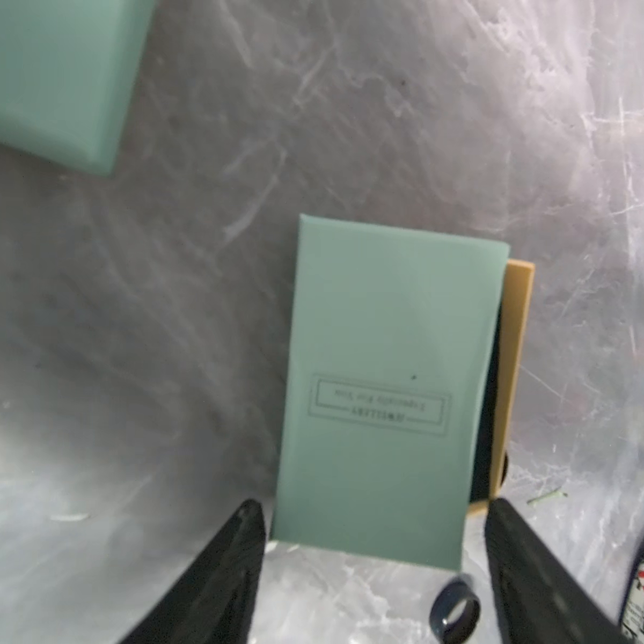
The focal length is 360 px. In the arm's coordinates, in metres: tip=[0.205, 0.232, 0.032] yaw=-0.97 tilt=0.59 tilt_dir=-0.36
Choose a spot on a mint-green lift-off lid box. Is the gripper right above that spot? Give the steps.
Mint-green lift-off lid box: pixel (18, 70)
Going straight down, the gripper lands at: (366, 521)
Error right in the picture: about -0.059 m
Error up in the picture: about 0.088 m
Picture right, in the arm's axes = (cos(yaw), sin(yaw)) = (cos(-0.97), sin(-0.97)) = (0.565, -0.825)
Picture up, in the arm's axes = (-sin(yaw), cos(yaw)) = (0.825, 0.565)
Move = error right * picture right + error up * picture up = -0.059 * (0.565, -0.825) + 0.088 * (0.825, 0.565) = (0.039, 0.098) m
Target = tip + move = (0.205, 0.232) + (0.039, 0.098) = (0.244, 0.330) m
Length of the move = sqrt(0.039^2 + 0.098^2) = 0.105 m
Lined up (within 0.02 m)? 0.105 >= 0.02, so no
